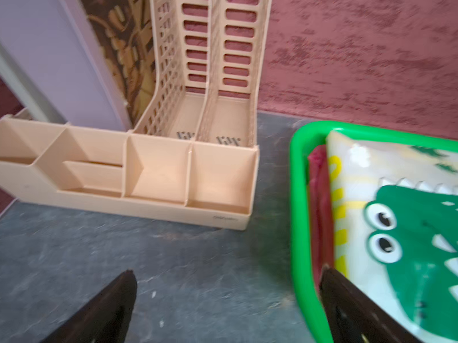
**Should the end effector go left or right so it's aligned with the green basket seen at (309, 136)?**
Right.

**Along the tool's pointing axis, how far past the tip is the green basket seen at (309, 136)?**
Roughly 20.0 centimeters.

